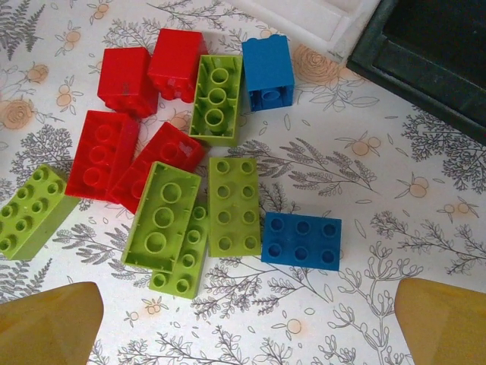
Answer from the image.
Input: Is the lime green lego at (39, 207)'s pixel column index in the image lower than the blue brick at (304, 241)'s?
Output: Yes
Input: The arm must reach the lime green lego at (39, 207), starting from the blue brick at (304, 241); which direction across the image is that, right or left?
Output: Left
